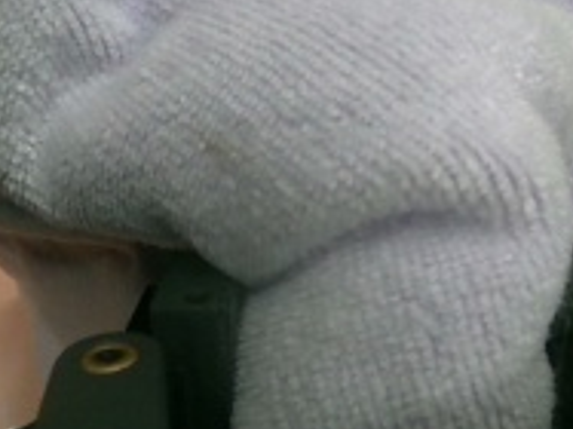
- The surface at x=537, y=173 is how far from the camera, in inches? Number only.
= 2.7
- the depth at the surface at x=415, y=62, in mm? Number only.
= 70
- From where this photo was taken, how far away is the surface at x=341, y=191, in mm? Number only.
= 69
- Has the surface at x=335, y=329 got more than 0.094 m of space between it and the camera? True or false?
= False
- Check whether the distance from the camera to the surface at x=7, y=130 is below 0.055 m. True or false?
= False
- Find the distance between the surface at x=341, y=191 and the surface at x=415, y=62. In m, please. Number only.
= 0.016
